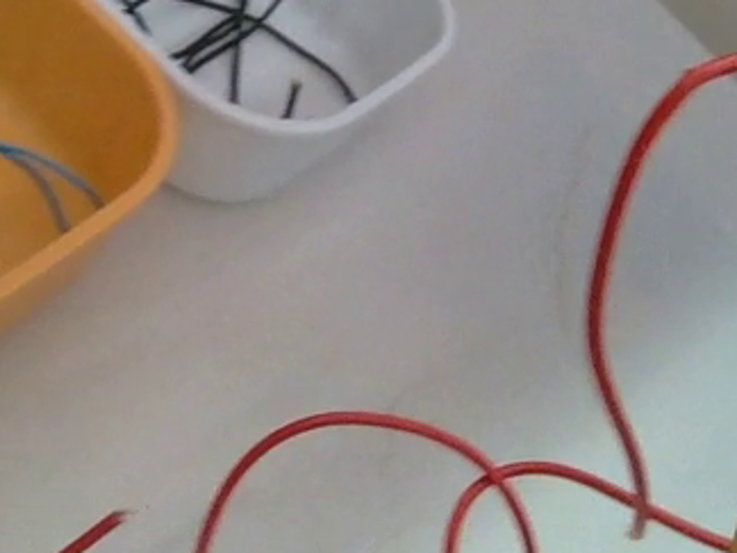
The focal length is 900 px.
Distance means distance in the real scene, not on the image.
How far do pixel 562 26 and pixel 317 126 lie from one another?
304mm

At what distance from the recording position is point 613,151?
20.09 inches

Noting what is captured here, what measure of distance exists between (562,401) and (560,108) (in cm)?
19.1

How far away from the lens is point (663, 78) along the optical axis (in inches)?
22.97

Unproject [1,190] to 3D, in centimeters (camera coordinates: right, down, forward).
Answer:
(-13.2, -3.1, 30.9)

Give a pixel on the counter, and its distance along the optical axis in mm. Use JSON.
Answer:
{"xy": [335, 240], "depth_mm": 377}

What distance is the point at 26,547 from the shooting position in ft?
0.845

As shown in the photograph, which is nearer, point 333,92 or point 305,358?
point 305,358

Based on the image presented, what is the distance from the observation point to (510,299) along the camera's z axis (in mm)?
409

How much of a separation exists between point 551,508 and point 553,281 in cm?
11.3

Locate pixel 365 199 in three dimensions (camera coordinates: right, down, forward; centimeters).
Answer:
(-0.2, -3.5, 39.9)

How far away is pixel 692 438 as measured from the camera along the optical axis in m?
0.415

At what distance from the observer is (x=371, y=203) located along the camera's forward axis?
0.399 metres

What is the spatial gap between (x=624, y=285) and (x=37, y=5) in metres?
0.301

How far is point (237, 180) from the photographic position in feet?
1.099

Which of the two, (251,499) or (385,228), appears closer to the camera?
(251,499)

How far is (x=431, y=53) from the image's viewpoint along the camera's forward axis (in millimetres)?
368
